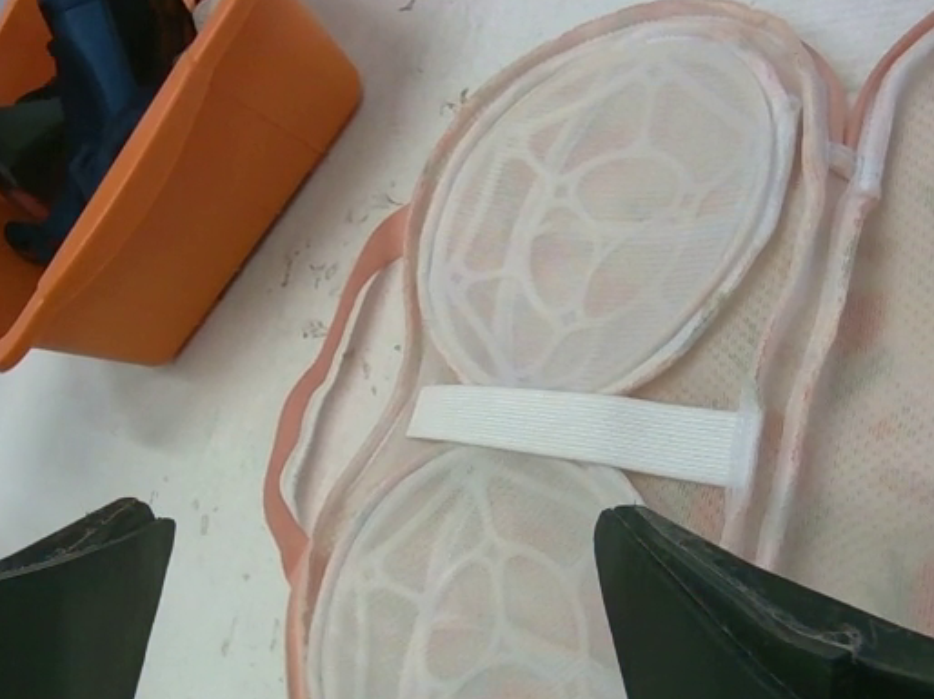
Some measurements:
Query: In the direction the gripper is pointing, how far off is the peach strap located at (386, 242) in centimeters?
Result: 22.7
Query: What is the projected distance from the fingertips to the white elastic strap located at (675, 442) along the approach direction in centimeters?
Result: 6.7
Query: Does the white elastic strap located at (675, 442) sit on the left-hand side of the gripper in this picture? True or false?
Result: False
